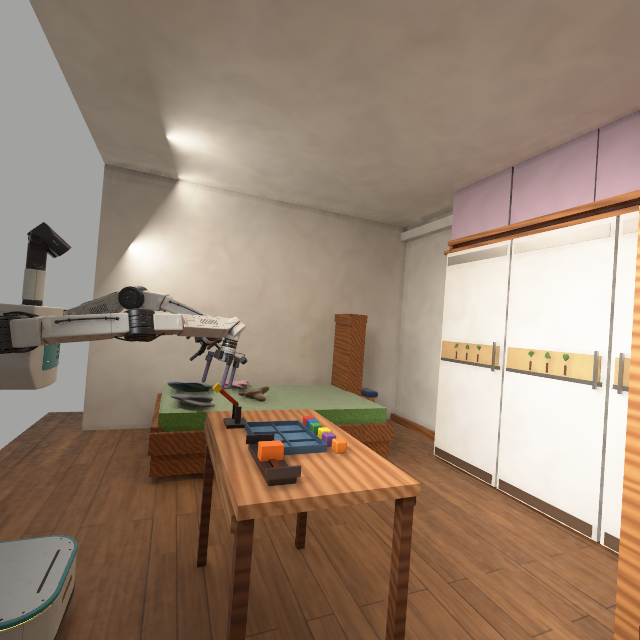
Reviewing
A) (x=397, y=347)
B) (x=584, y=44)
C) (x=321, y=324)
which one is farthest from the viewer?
(x=397, y=347)

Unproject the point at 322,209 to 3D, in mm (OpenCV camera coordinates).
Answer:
(33, -1466, 4680)

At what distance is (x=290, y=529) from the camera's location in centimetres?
219.5

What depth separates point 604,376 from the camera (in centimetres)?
225.1

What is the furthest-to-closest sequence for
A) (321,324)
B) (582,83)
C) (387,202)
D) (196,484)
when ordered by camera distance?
(321,324)
(387,202)
(196,484)
(582,83)

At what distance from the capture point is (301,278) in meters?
4.596

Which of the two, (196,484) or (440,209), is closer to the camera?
(196,484)

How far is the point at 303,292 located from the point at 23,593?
3710mm

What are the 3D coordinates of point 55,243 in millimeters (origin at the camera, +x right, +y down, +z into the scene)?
(-986, -285, 1316)

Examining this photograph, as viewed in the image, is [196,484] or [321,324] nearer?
[196,484]

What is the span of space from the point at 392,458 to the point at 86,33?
3962 mm

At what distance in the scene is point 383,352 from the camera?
200.20 inches

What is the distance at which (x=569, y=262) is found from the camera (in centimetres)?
250.7

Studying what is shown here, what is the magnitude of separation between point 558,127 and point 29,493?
4473mm

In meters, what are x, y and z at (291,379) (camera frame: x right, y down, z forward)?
(-0.368, 0.769, 4.561)

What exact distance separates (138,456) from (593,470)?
3.489 metres

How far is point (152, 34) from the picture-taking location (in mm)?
1959

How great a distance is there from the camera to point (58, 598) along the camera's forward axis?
1.271 meters

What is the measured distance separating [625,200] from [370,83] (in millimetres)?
1791

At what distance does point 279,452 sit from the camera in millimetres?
1217

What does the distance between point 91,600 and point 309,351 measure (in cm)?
331.3

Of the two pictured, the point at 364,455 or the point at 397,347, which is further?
the point at 397,347

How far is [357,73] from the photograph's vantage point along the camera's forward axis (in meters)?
2.141
